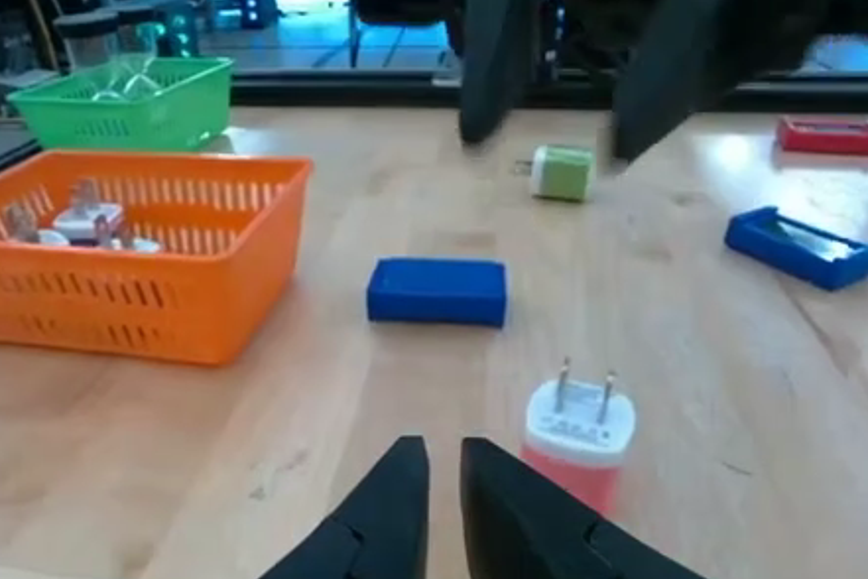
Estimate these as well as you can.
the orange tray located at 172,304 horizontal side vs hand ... Left
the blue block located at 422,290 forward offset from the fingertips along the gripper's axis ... 17.7 cm
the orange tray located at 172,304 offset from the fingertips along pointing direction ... 13.7 cm
